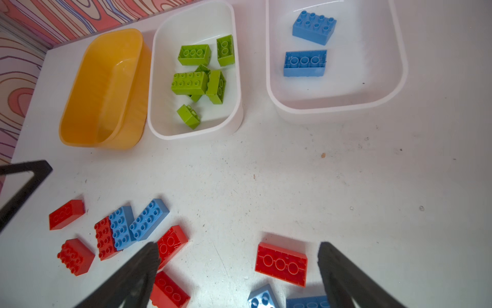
In a re-render with exponential distance fog, which would show weaker contrast, the red lego at (289, 262) or the lime green brick at (195, 55)?
the lime green brick

Would 'it's to the left of the light blue brick at (156, 211)' be a correct hint for locating the red lego at (289, 262) in this photo?
no

Moving straight from the camera at a steady speed, which of the lime green brick at (195, 55) or the red lego at (289, 262) would be reached sooner?
the red lego

A robot computes the horizontal offset from the red lego at (289, 262) to the light blue brick at (156, 211) in image pixels, with x increasing rightward. Is that offset negative or positive?
negative

If objects were handed over in order from the top of the image to the bottom, which of the red lego at (289, 262) or the lime green brick at (195, 55) would be handed over first?
the lime green brick

If y coordinates were measured upward from the bottom edge of the photo, which of the light blue brick at (156, 211) or the red lego at (289, 262) would have the larger y?
the light blue brick

